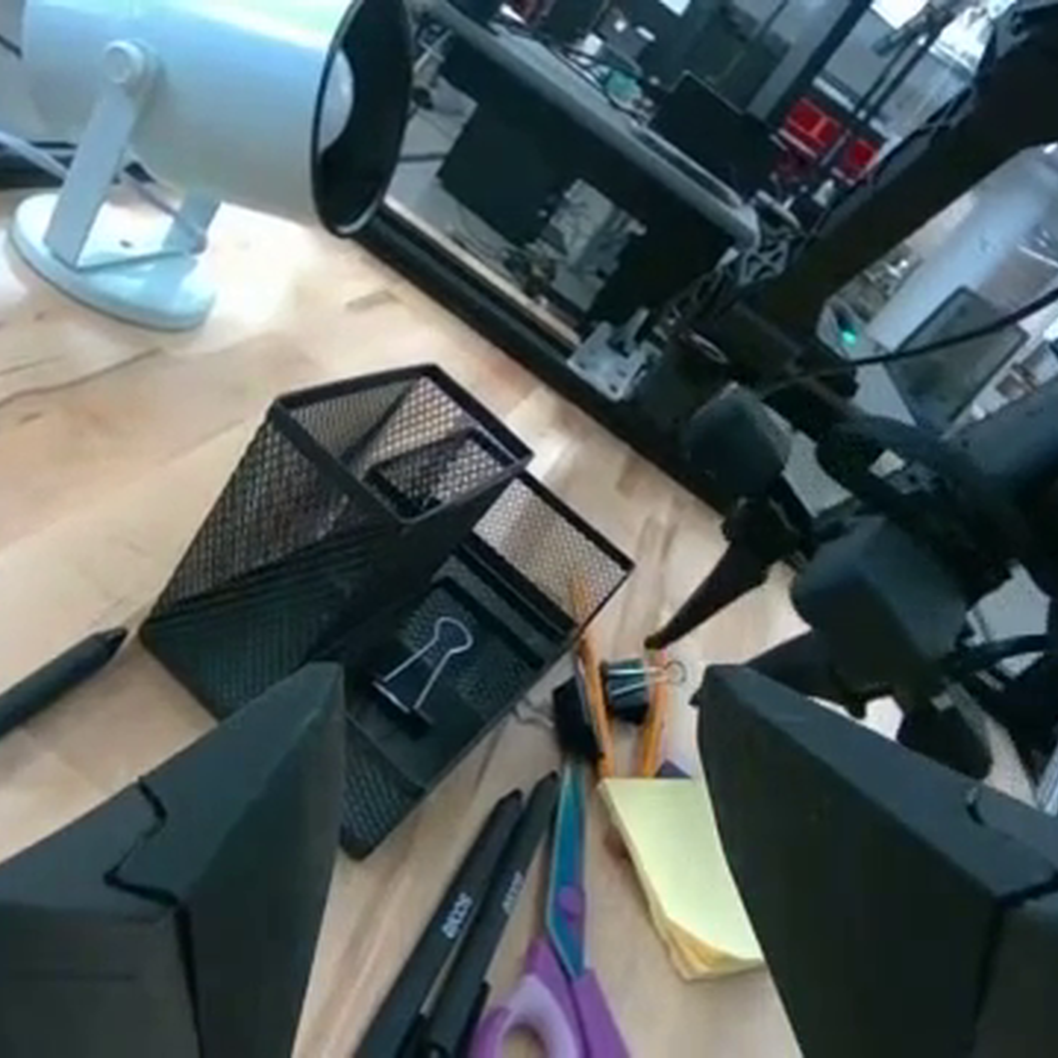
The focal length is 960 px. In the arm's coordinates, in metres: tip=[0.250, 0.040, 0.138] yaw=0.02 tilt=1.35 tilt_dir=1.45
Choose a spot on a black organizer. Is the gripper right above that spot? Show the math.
Black organizer: at (383, 545)
Where the gripper would land: below the image
Gap right in the image: about 0.023 m
Gap up in the image: about 0.160 m
Image right, in the arm's axes = (cos(yaw), sin(yaw)) = (cos(0.02), sin(0.02)) = (1.000, 0.020)
Image up, in the arm's axes = (-sin(yaw), cos(yaw)) = (-0.020, 1.000)
Move = gap right * image right + gap up * image up = 0.023 * (1.000, 0.020) + 0.160 * (-0.020, 1.000) = (0.020, 0.160) m
New position = tip + move = (0.250, 0.040) + (0.020, 0.160) = (0.270, 0.200) m
Distance to move = sqrt(0.020^2 + 0.160^2) = 0.161 m
Lined up (within 0.02 m)? 0.161 >= 0.02, so no
